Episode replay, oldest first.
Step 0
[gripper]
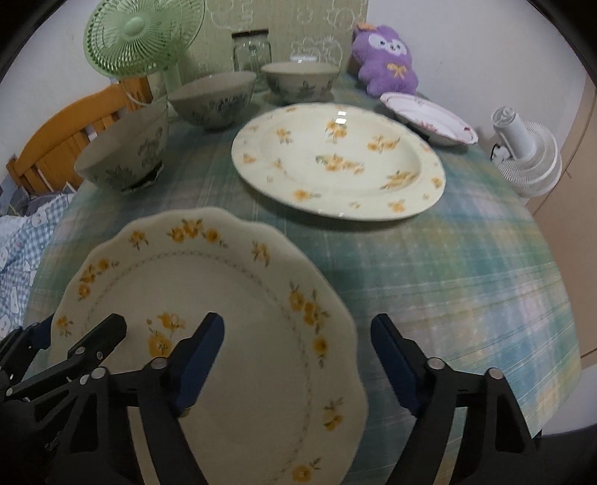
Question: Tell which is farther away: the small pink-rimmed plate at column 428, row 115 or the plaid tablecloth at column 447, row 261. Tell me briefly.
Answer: The farther one is the small pink-rimmed plate.

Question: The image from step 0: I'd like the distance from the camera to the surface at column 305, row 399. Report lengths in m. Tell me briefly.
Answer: The depth is 0.100 metres.

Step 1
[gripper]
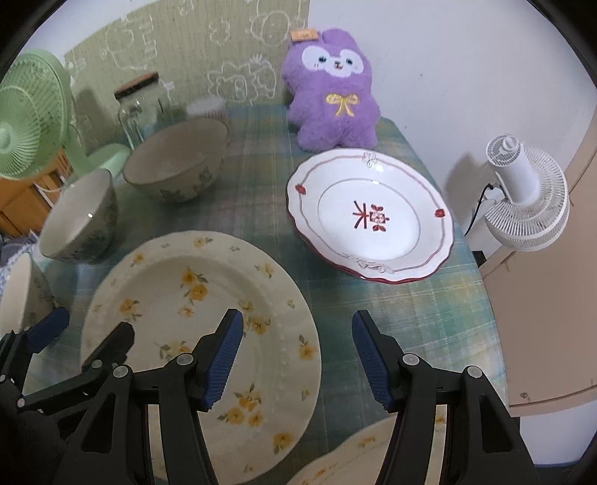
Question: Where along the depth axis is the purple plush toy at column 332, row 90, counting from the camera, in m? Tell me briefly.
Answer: 0.242 metres from the camera.

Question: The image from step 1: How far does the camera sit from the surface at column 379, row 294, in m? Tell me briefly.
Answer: Depth: 0.195 metres.

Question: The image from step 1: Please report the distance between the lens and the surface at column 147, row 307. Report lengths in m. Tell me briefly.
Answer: The surface at column 147, row 307 sits about 0.169 metres away.

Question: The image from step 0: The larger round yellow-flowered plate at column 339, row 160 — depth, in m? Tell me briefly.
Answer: Estimated at 0.221 metres.

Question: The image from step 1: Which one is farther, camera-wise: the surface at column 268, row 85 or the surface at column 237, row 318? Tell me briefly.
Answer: The more distant is the surface at column 268, row 85.

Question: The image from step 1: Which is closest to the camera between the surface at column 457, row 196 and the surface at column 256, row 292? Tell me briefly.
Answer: It's the surface at column 256, row 292.

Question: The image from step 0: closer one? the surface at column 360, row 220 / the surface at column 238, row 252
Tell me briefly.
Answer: The surface at column 238, row 252.

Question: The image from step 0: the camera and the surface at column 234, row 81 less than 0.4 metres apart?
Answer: yes

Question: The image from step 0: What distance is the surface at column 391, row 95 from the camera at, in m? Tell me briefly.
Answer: Estimated at 0.306 metres.

